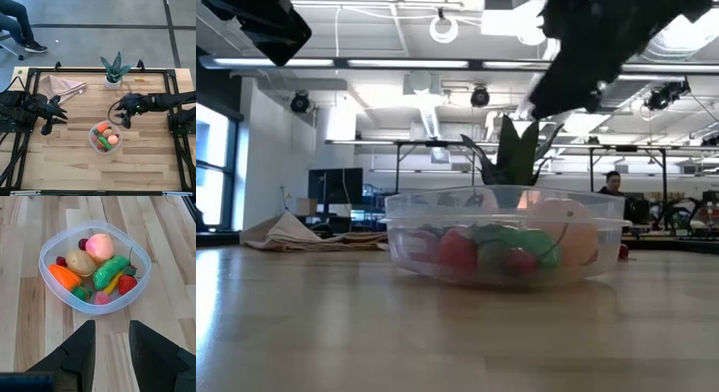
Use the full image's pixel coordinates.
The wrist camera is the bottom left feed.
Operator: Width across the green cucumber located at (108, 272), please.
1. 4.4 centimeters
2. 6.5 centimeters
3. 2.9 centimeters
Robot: 3. 2.9 centimeters
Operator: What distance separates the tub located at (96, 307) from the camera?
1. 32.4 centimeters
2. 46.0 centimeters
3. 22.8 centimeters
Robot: 1. 32.4 centimeters
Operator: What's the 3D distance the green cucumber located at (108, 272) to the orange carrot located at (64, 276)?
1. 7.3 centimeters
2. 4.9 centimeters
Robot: 1. 7.3 centimeters
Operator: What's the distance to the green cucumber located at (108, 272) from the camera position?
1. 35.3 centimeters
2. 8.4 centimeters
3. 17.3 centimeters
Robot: 1. 35.3 centimeters
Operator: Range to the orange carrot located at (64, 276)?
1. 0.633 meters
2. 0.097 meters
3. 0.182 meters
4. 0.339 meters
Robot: 4. 0.339 meters
